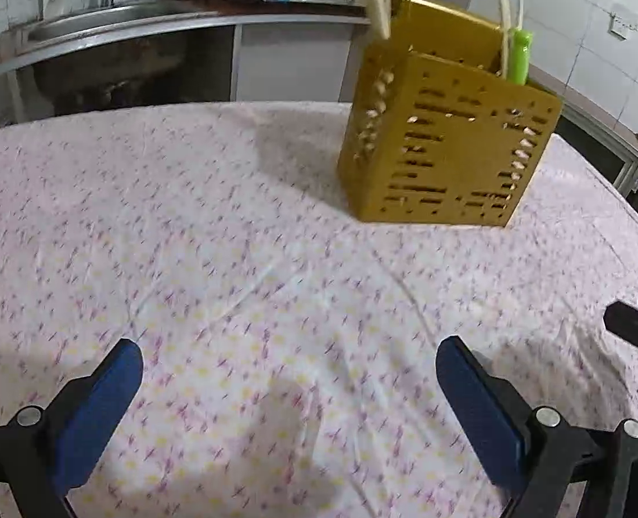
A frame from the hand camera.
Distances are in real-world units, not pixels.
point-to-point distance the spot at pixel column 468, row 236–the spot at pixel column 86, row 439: 27.8 centimetres
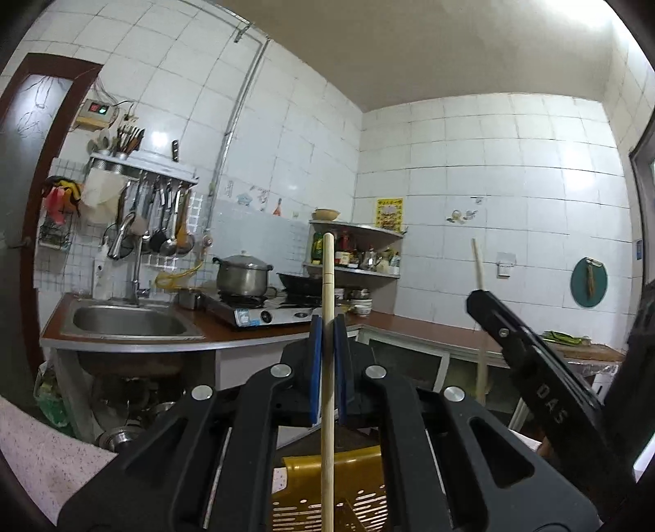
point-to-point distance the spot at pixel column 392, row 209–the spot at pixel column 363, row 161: 60.1 centimetres
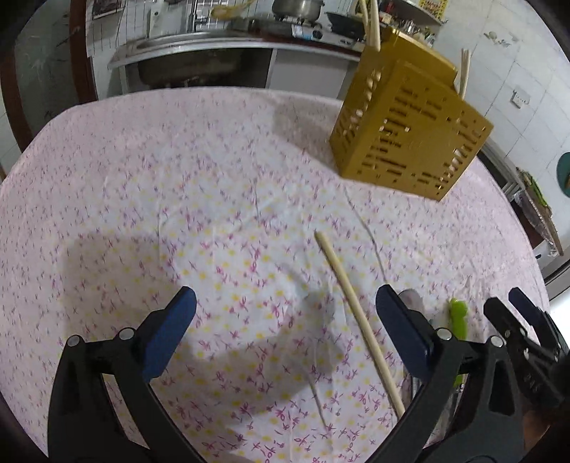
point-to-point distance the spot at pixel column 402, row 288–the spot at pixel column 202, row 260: 14.8 centimetres
